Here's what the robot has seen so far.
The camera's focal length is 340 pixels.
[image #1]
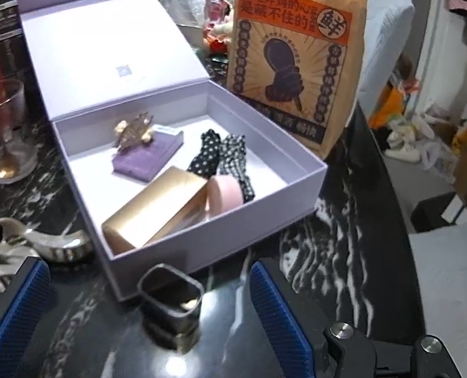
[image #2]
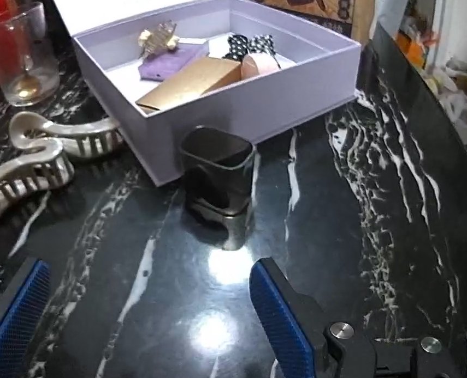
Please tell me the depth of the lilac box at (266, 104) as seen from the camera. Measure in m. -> It's roughly 0.252 metres from the lens.
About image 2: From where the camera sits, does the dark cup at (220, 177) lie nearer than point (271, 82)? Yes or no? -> yes
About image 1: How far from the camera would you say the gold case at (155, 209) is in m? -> It's roughly 0.283 metres from the lens.
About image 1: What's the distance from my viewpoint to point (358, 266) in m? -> That's 0.312 metres.
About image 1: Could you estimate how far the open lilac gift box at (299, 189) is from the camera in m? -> Roughly 0.315 metres from the viewpoint.
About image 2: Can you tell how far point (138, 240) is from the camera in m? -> Roughly 0.207 metres.
